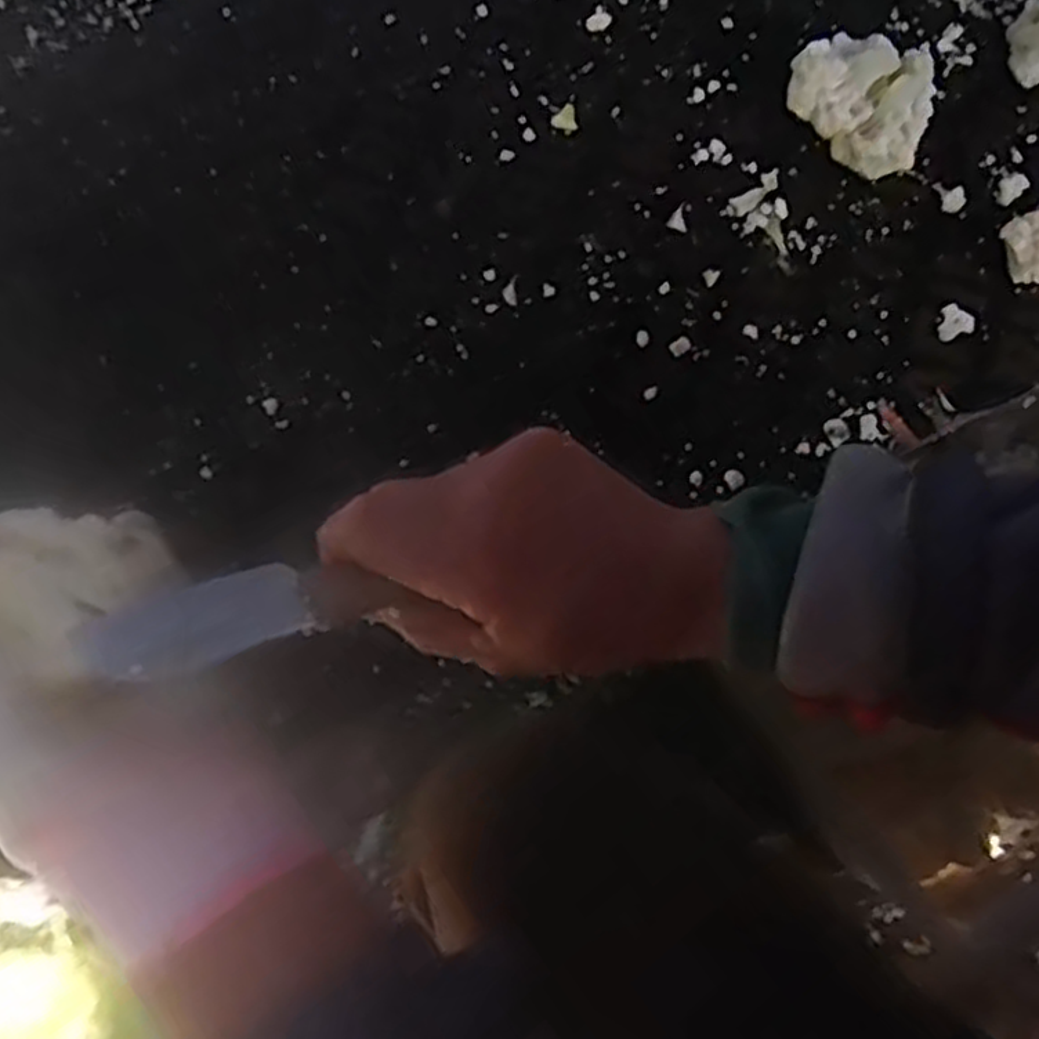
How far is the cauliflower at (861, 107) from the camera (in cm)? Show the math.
Edge pixels: (786, 104), (933, 104)
True size ≈ 8.0 cm
Apparent size = 933 - 786 = 147 px
Focal length ≈ 960 px
Distance from the camera = focal length × true size / apparent size = 960 × 8.0 / 147 = 52.2 cm
